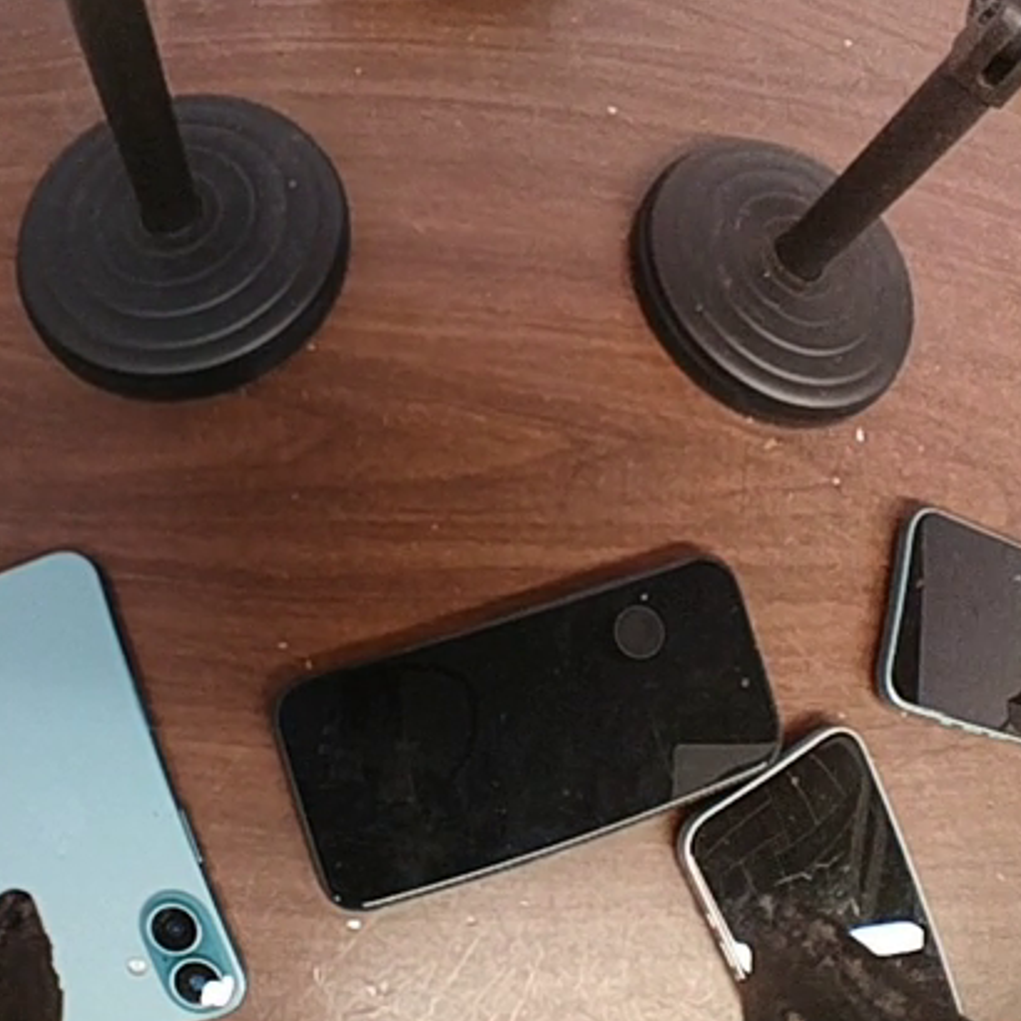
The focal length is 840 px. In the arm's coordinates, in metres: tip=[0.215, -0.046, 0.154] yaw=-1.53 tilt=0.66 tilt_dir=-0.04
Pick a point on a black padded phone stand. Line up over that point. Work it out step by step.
Black padded phone stand: at (185, 232)
Where the gripper would land: (370, 819)
Gap right in the image: about -0.061 m
Gap up in the image: about 0.175 m
Image right, in the arm's axes = (cos(yaw), sin(yaw)) = (cos(-1.53), sin(-1.53)) = (0.041, -0.999)
Image up, in the arm's axes = (-sin(yaw), cos(yaw)) = (0.999, 0.041)
Move = gap right * image right + gap up * image up = -0.061 * (0.041, -0.999) + 0.175 * (0.999, 0.041) = (0.172, 0.068) m
New position = tip + move = (0.215, -0.046) + (0.172, 0.068) = (0.387, 0.022) m
Distance to move = sqrt(0.172^2 + 0.068^2) = 0.185 m
Already lined up (within 0.02 m)? 0.185 >= 0.02, so no
